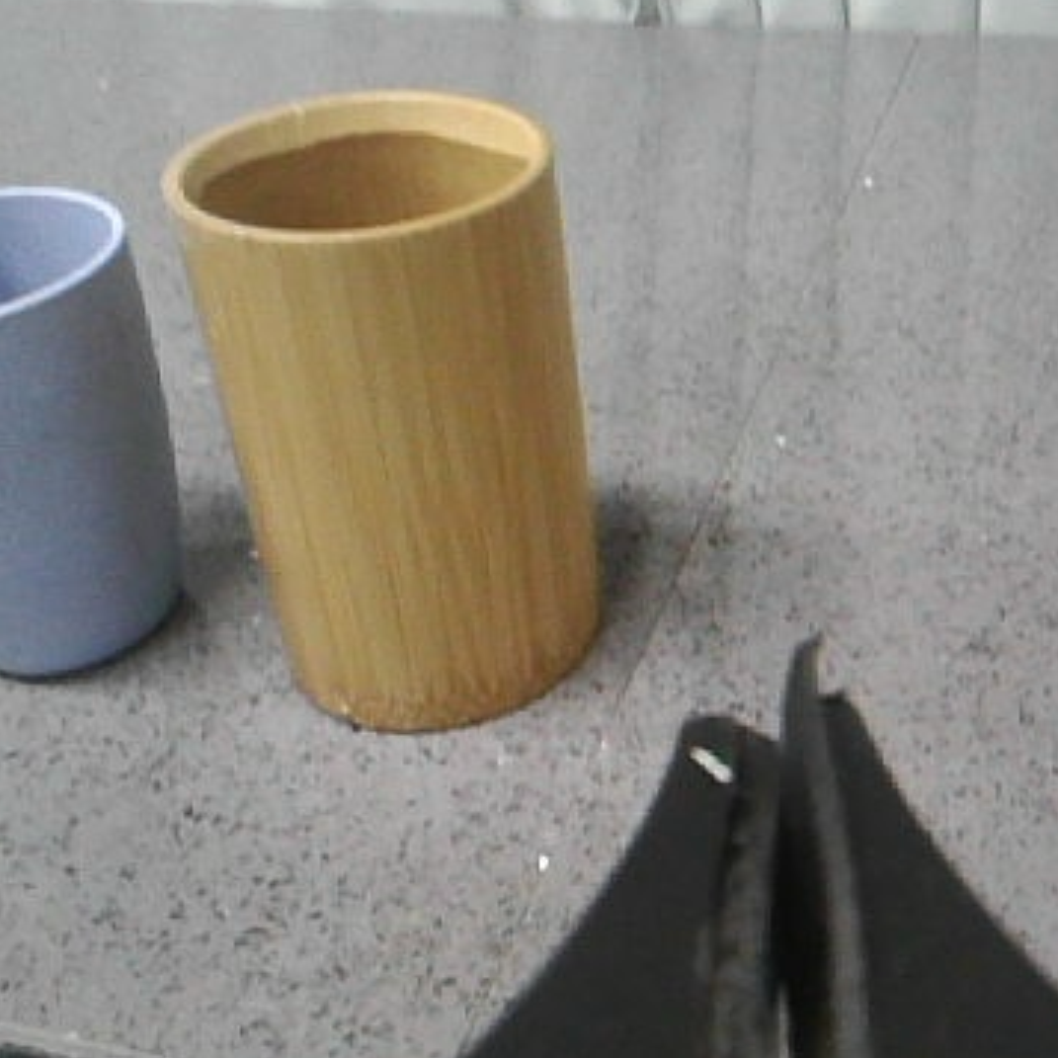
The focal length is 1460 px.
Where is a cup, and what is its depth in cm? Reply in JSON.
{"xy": [371, 235], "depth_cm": 28.6}
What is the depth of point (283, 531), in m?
0.328
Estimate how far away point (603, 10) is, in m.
0.822
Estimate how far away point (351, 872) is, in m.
0.315
